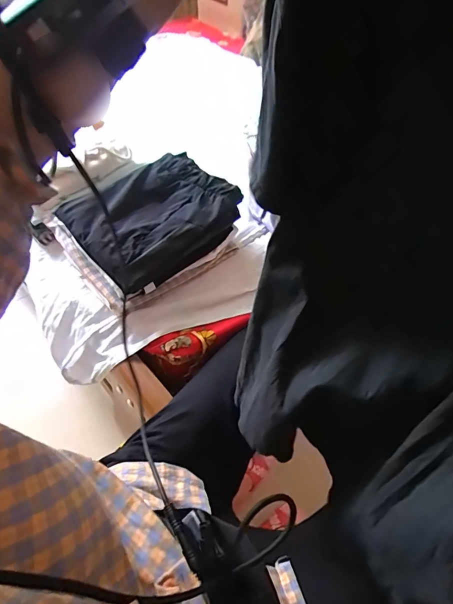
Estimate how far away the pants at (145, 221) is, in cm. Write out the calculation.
Edges: (95, 265), (225, 180)
True size ~ 29.9 cm
Size in pixels = sqrt((225 - 95)**2 + (265 - 180)**2) = 155 px
Focal length ~ 390 px
Distance from the camera = focal length * true size / size in pixels = 390 * 29.9 / 155 = 75.2 cm
